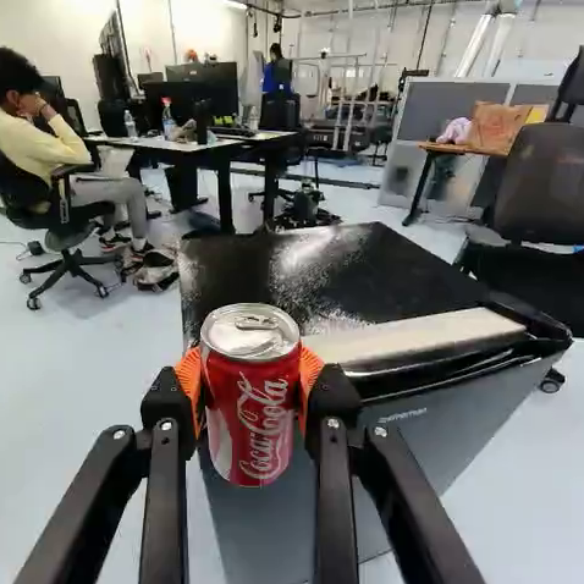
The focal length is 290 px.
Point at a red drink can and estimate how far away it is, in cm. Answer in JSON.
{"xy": [252, 348], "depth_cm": 14.8}
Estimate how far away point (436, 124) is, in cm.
280.7
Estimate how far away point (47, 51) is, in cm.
510.1
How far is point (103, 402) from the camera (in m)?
1.238
